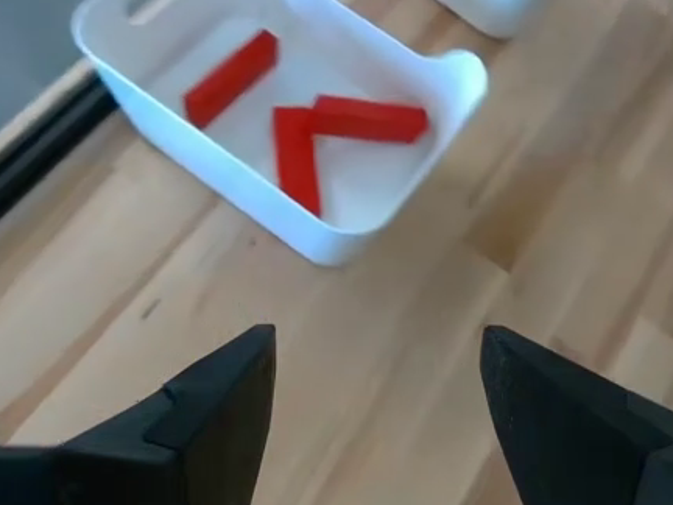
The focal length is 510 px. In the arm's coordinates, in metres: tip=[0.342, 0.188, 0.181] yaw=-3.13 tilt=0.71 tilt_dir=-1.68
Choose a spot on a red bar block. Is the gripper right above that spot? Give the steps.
Red bar block: at (232, 78)
Spot straight below the gripper: (325, 413)
Error right in the picture ~ -0.065 m
Error up in the picture ~ 0.207 m
Picture right, in the arm's axes = (cos(yaw), sin(yaw)) = (cos(-3.13), sin(-3.13)) = (-1.000, -0.012)
Picture up, in the arm's axes = (-sin(yaw), cos(yaw)) = (0.012, -1.000)
Move = error right * picture right + error up * picture up = -0.065 * (-1.000, -0.012) + 0.207 * (0.012, -1.000) = (0.067, -0.206) m
New position = tip + move = (0.342, 0.188) + (0.067, -0.206) = (0.409, -0.018) m
Length of the move = sqrt(0.067**2 + (-0.206)**2) = 0.217 m
Lined up (within 0.02 m)? 0.217 >= 0.02, so no
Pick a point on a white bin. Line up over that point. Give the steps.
White bin: at (156, 55)
Spot straight below the gripper: (325, 413)
Error right in the picture ~ -0.115 m
Error up in the picture ~ 0.220 m
Picture right, in the arm's axes = (cos(yaw), sin(yaw)) = (cos(-3.13), sin(-3.13)) = (-1.000, -0.012)
Picture up, in the arm's axes = (-sin(yaw), cos(yaw)) = (0.012, -1.000)
Move = error right * picture right + error up * picture up = -0.115 * (-1.000, -0.012) + 0.220 * (0.012, -1.000) = (0.118, -0.219) m
New position = tip + move = (0.342, 0.188) + (0.118, -0.219) = (0.460, -0.031) m
Length of the move = sqrt(0.118**2 + (-0.219)**2) = 0.249 m
Lined up to begin with (within 0.02 m)? 0.249 >= 0.02, so no
